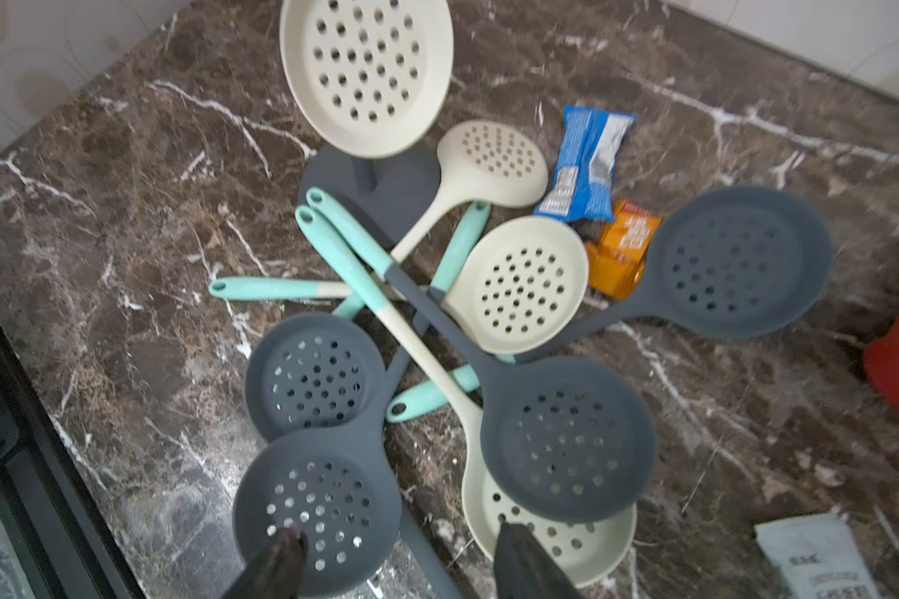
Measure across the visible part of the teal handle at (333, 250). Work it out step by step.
Real size ≈ 10.9 cm
Endpoints: (299, 206), (380, 309)
Size in pixels = √((380 − 299)² + (309 − 206)²) = 131 px
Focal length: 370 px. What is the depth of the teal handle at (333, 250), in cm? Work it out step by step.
Distance from the camera = focal length × real size / size in pixels = 370 × 10.9 / 131 = 30.8 cm
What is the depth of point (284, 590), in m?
0.084
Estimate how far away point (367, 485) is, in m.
0.264
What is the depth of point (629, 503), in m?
0.202
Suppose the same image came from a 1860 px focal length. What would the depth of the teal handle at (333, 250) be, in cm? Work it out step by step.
Distance from the camera = focal length × real size / size in pixels = 1860 × 10.9 / 131 = 154.8 cm
